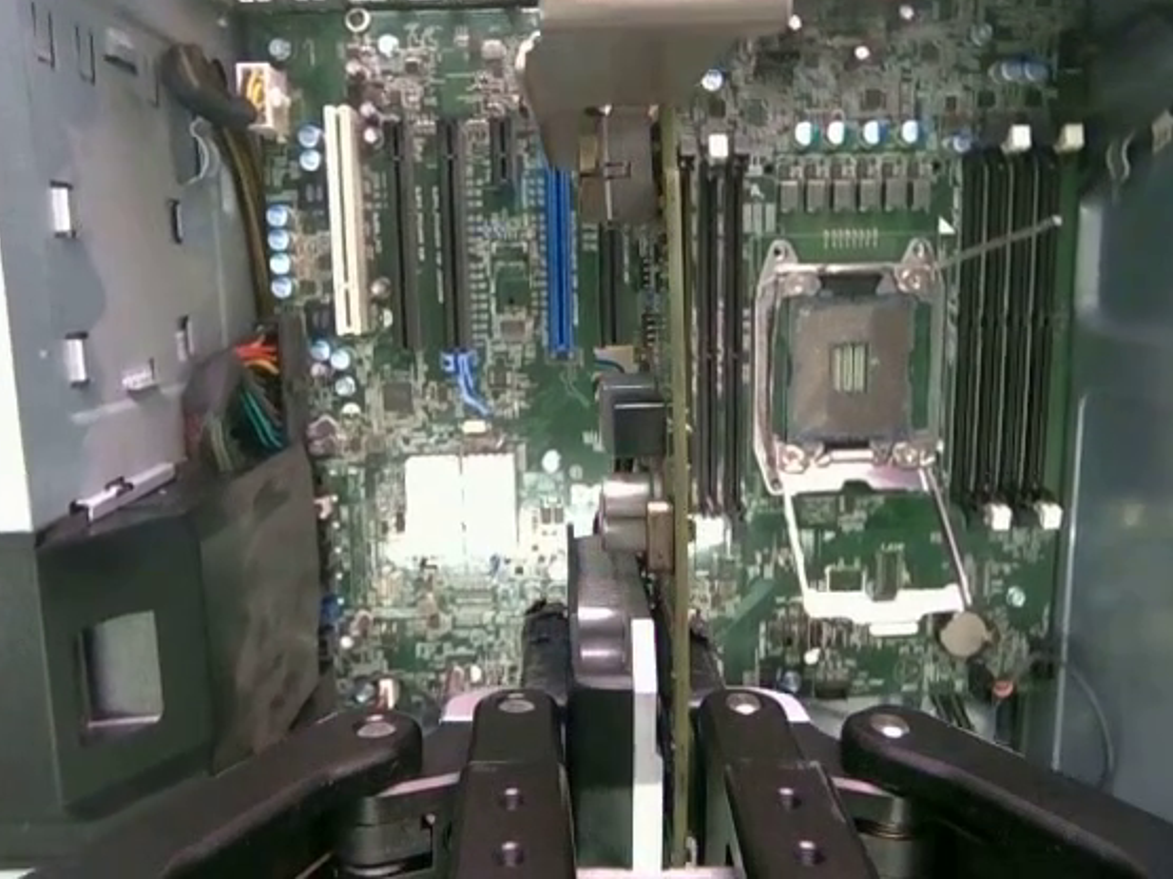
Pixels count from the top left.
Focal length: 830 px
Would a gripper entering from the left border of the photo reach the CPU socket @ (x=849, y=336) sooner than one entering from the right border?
No
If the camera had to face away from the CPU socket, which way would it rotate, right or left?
Left
